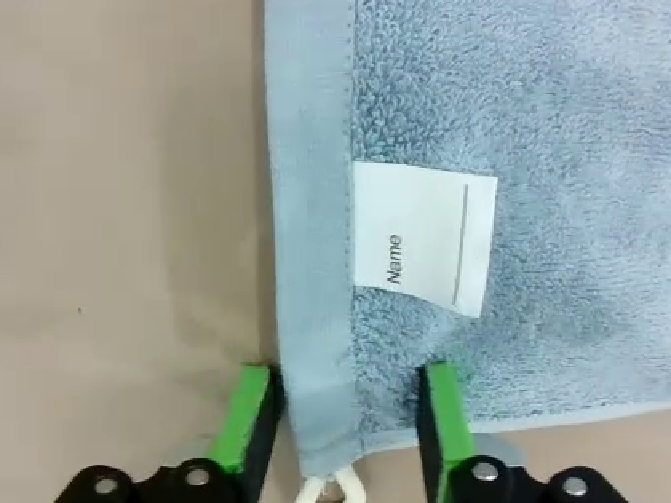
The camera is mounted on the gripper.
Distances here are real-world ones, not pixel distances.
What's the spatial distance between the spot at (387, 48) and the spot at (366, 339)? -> approx 7.1 cm
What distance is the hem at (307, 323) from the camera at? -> It's roughly 14.3 cm from the lens.
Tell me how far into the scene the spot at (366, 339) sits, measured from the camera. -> The spot at (366, 339) sits about 14.6 cm away.
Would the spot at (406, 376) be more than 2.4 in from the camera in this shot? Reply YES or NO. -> YES
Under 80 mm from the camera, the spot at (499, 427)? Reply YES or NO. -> NO
